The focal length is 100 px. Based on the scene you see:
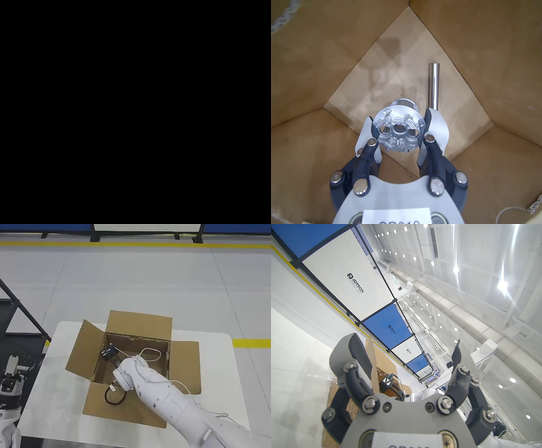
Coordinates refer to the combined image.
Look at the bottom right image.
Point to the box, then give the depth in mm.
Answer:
(383, 359), 570 mm

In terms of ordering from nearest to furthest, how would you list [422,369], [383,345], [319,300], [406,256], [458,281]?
[319,300] < [383,345] < [422,369] < [458,281] < [406,256]

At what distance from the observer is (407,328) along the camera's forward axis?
3.370 metres

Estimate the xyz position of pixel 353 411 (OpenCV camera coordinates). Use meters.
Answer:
(-0.158, 0.213, 0.274)

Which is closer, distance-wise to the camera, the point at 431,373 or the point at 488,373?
the point at 431,373

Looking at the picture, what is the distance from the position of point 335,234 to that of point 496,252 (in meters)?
7.892

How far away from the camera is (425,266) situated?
400.62 inches

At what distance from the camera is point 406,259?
11.221 m

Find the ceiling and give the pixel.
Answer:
(472, 277)

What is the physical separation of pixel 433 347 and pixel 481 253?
793.6 centimetres

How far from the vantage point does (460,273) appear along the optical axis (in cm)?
804.1

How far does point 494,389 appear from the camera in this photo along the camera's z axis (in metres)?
8.163

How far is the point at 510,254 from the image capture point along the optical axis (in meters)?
4.690

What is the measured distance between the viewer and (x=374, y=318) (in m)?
2.645

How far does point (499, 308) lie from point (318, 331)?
10.005 m

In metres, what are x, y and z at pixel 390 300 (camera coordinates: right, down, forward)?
(-0.468, -0.895, 2.516)

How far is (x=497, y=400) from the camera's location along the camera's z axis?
773.3 centimetres

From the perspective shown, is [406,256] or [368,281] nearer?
[368,281]

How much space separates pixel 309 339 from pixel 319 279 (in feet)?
6.543
